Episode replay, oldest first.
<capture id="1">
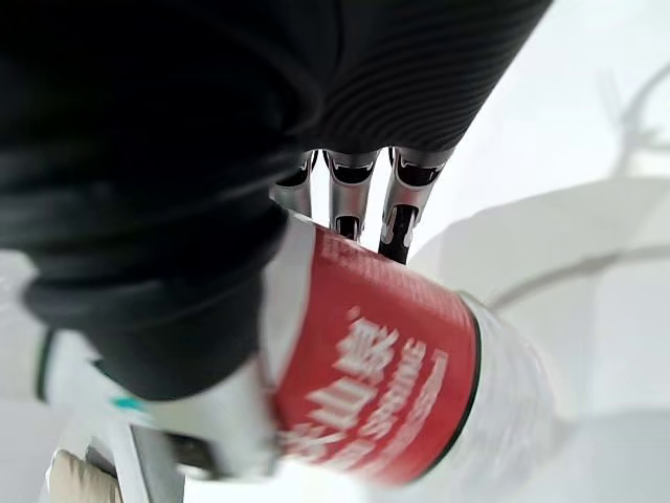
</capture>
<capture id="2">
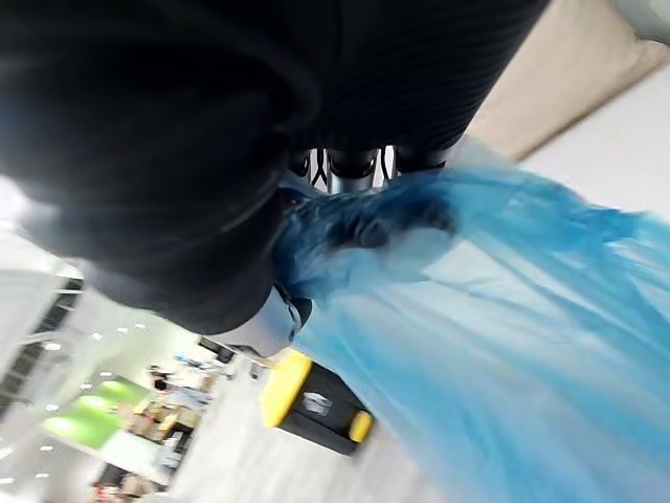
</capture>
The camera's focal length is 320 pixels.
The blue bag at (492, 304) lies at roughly 17 centimeters from the camera.
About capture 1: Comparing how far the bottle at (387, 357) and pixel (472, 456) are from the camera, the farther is pixel (472, 456).
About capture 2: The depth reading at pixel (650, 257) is 15 centimeters.
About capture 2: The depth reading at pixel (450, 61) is 6 centimeters.
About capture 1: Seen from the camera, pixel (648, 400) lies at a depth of 11 centimeters.
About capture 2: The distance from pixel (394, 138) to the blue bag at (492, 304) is 12 centimeters.
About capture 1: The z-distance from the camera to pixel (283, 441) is 8 centimeters.
